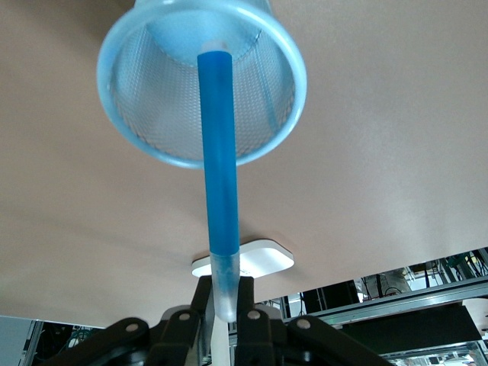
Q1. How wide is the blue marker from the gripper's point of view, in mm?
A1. 13 mm

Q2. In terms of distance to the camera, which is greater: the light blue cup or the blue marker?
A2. The light blue cup

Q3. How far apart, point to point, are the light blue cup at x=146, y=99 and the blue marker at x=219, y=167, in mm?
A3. 69 mm

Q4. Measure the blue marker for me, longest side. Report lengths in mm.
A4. 125 mm

